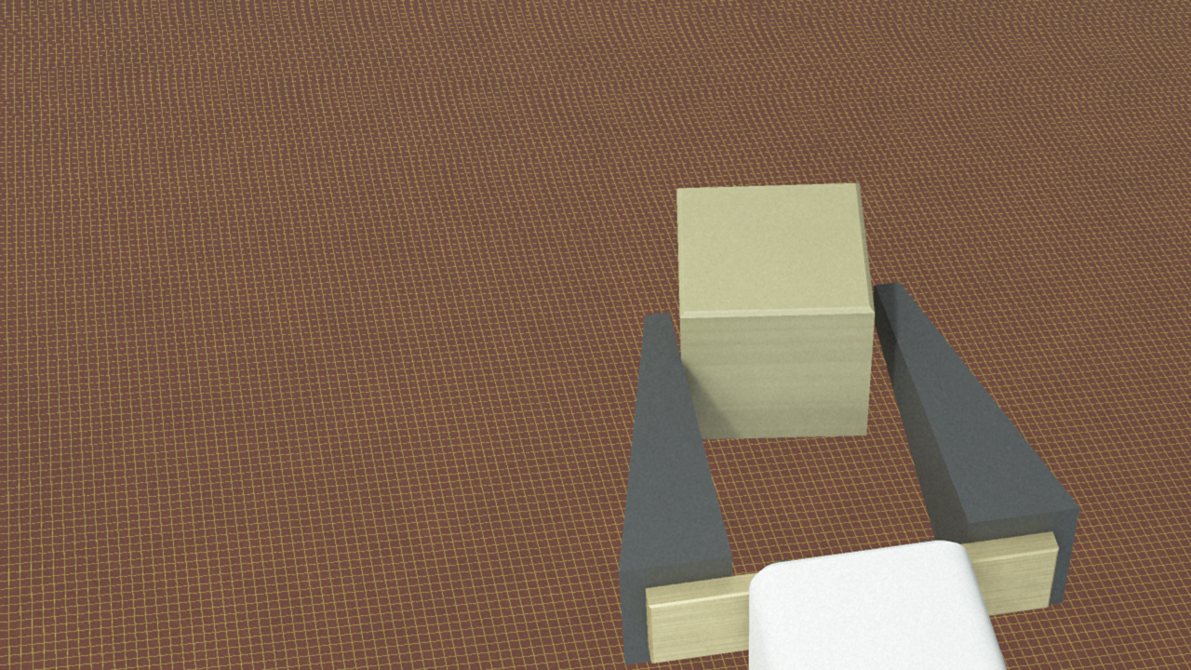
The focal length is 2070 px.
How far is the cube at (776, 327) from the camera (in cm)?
56.1
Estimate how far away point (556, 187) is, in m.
2.175
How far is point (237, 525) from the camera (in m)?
1.777
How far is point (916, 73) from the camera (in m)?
2.390
